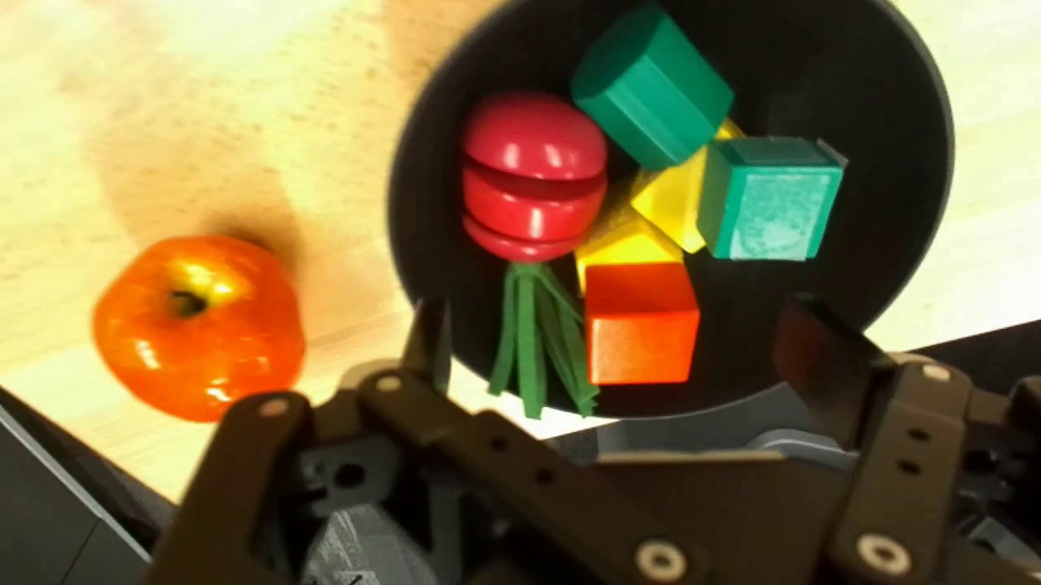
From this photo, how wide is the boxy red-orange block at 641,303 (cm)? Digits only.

3.9

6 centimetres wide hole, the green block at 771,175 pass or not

yep

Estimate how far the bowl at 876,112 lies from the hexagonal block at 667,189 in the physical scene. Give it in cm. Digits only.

6.7

